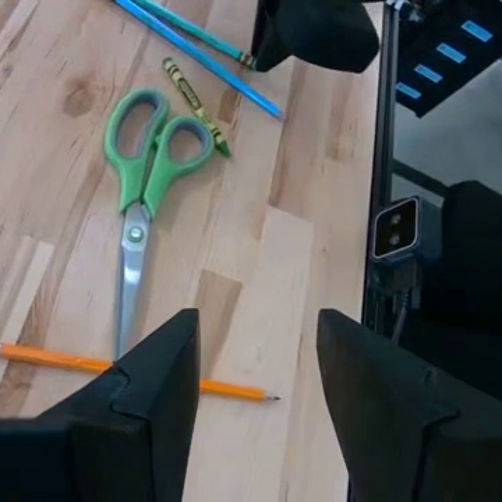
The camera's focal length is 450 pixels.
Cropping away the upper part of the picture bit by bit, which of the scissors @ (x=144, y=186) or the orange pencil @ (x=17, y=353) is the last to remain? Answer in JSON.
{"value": "the orange pencil"}
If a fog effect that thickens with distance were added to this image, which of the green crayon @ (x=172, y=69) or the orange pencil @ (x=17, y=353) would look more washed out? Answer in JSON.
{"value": "the green crayon"}
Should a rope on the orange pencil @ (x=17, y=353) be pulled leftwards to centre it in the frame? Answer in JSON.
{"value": "no"}
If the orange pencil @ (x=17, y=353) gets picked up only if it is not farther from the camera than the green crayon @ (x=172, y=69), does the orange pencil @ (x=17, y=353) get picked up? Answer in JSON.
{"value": "yes"}
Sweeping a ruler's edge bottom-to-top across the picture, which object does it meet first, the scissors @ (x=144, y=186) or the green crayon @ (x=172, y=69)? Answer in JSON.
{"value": "the scissors"}
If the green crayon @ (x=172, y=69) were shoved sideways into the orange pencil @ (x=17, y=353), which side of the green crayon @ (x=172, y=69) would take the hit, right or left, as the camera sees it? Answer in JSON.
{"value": "left"}
